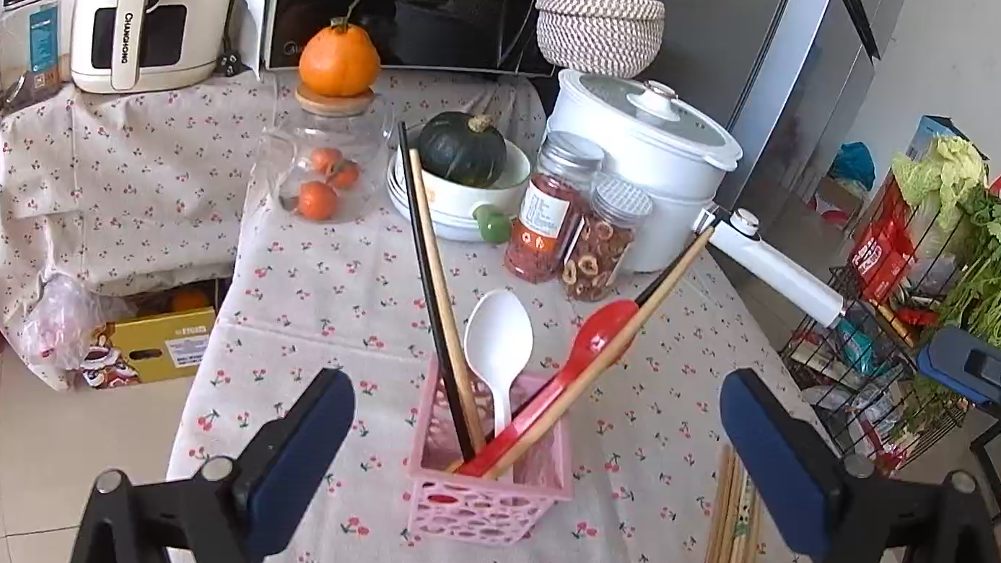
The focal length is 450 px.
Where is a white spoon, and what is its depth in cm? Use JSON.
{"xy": [498, 342], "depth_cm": 22.5}
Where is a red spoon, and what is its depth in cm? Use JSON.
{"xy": [592, 342], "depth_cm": 21.5}
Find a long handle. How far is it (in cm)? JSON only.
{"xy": [771, 264], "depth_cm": 44.9}
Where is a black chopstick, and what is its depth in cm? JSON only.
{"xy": [421, 242], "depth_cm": 21.8}
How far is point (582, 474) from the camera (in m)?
0.297
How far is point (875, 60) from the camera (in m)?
0.936
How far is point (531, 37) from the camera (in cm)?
62.4
